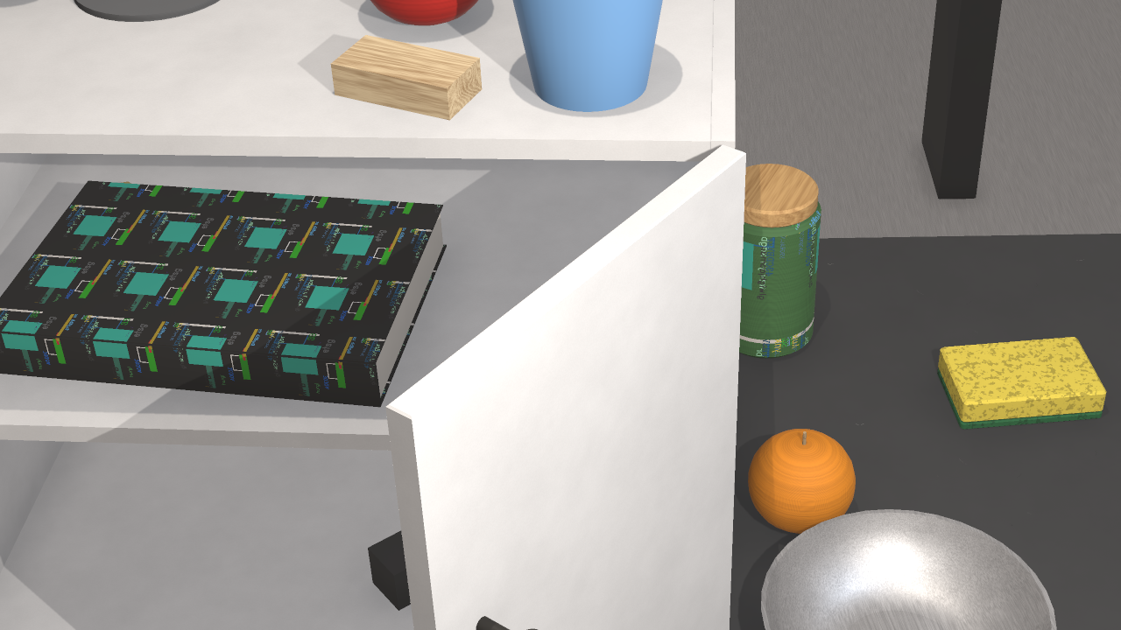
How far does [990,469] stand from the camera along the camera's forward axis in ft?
4.002

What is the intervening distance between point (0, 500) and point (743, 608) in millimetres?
514

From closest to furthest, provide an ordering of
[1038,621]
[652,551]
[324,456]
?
[652,551] < [1038,621] < [324,456]

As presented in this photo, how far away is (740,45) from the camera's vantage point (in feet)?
11.238

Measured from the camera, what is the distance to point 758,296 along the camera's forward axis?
129.2cm

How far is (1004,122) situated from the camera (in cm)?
313.7

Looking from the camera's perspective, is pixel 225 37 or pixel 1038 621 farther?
pixel 1038 621

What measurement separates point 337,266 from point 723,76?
0.958ft

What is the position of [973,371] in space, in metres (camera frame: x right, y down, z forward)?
(0.314, 0.043, 1.270)

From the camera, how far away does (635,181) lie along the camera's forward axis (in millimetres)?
1163

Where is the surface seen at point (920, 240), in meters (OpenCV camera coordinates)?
(0.315, -0.065, 1.460)

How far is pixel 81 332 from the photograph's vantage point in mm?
990

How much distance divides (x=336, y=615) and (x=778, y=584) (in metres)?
0.292

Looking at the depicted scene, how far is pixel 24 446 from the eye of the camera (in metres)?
1.190

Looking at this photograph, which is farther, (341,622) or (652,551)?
(341,622)

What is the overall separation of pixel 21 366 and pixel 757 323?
567 mm

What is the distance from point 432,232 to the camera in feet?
3.520
